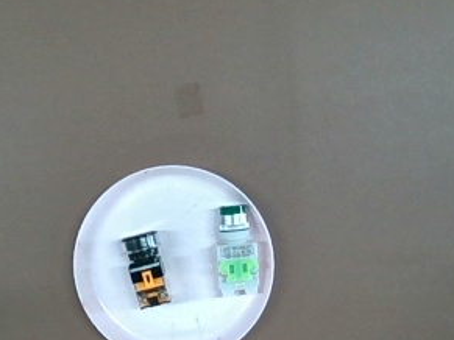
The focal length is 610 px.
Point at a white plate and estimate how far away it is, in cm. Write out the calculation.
Pixel: (173, 200)
Endpoints: (74, 265), (272, 265)
Span in pixels = 272 - 74 = 198 px
Real span ≈ 18.5 cm
Distance = focal length × real span / span in pixels = 610 × 18.5 / 198 = 57.0 cm
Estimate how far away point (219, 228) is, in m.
0.56
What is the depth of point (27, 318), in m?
0.58
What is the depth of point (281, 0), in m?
0.54
